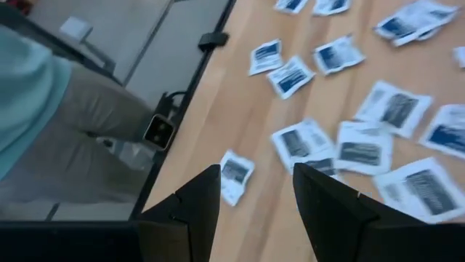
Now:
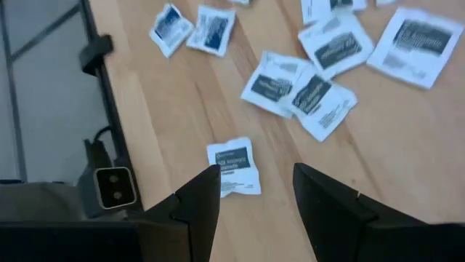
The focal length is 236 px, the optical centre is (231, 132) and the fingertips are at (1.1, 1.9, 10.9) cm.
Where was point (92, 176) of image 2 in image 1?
[152, 116]
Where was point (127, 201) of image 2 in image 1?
[160, 144]
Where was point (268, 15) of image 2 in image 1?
[334, 93]
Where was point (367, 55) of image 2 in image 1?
[378, 172]
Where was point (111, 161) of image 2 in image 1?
[170, 115]
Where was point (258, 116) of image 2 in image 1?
[272, 156]
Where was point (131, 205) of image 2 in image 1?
[159, 149]
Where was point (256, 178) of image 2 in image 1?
[239, 194]
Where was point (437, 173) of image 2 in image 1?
out of view
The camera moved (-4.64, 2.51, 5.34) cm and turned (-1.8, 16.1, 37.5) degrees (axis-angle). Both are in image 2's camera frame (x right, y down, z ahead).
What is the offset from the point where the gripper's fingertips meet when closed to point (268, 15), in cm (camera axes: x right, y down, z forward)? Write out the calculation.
Same point in image 1: (334, 93)
Lens distortion: small
Corrected for the turn = (334, 93) rotated by (1.8, -16.1, -37.5) degrees = (223, 57)
Shift in x = 223 - 268 = -45 px
Pixels from centre = 223 - 231 = -8 px
Depth = (focal length × move right - pixels from centre × move ahead) / shift = (236 × (-4.64) - (-8) × 5.34) / (-45) = (-1095.04 - (-42.72)) / (-45) = -1052.32 / (-45) = 23.4 cm
Right of the camera = (x - centre x) × depth / focal length = (268 - 231) × 23.4 / 236 = 3.7 cm
Down from the camera = (y - centre y) × depth / focal length = (15 - 132) × 23.4 / 236 = -11.6 cm
From the fingertips = (right, down, depth) - fingertips = (3.7, -11.6, 23.4) - (1.1, 1.9, 10.9) = (2.6, -13.5, 12.5) cm
Between the fingers? no
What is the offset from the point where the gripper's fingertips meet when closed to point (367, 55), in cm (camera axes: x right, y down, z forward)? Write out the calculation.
Same point in image 1: (378, 172)
Lens distortion: small
Corrected for the turn = (378, 172) rotated by (1.8, -16.1, -37.5) degrees = (294, 94)
Shift in x = 294 - 367 = -73 px
Pixels from centre = 294 - 231 = 63 px
Depth = (focal length × move right - pixels from centre × move ahead) / shift = (236 × (-4.64) - 63 × 5.34) / (-73) = (-1095.04 - 336.42) / (-73) = -1431.46 / (-73) = 19.6 cm
Right of the camera = (x - centre x) × depth / focal length = (367 - 231) × 19.6 / 236 = 11.3 cm
Down from the camera = (y - centre y) × depth / focal length = (55 - 132) × 19.6 / 236 = -6.4 cm
From the fingertips = (right, down, depth) - fingertips = (11.3, -6.4, 19.6) - (1.1, 1.9, 10.9) = (10.2, -8.3, 8.7) cm
Between the fingers? no
